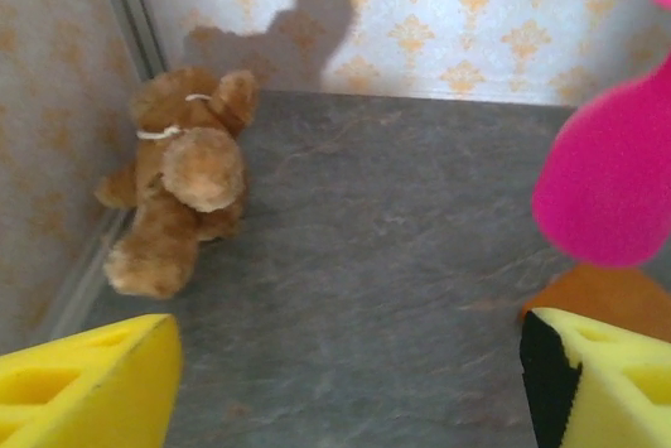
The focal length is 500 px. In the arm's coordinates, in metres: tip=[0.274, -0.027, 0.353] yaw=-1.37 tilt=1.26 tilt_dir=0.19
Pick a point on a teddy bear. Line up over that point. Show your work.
Teddy bear: pixel (183, 182)
Spot straight below the gripper: below the image
Gap right in the image ≈ -0.132 m
Gap up in the image ≈ 0.222 m
Image right, in the arm's axes = (cos(yaw), sin(yaw)) = (cos(-1.37), sin(-1.37)) = (0.199, -0.980)
Image up, in the arm's axes = (-sin(yaw), cos(yaw)) = (0.980, 0.199)
Move = gap right × image right + gap up × image up = -0.132 × (0.199, -0.980) + 0.222 × (0.980, 0.199) = (0.191, 0.174) m
Goal = tip + move = (0.274, -0.027) + (0.191, 0.174) = (0.465, 0.147) m
Length of the move = √(0.191² + 0.174²) = 0.258 m
Lined up to begin with (within 0.02 m)? 0.258 ≥ 0.02, so no
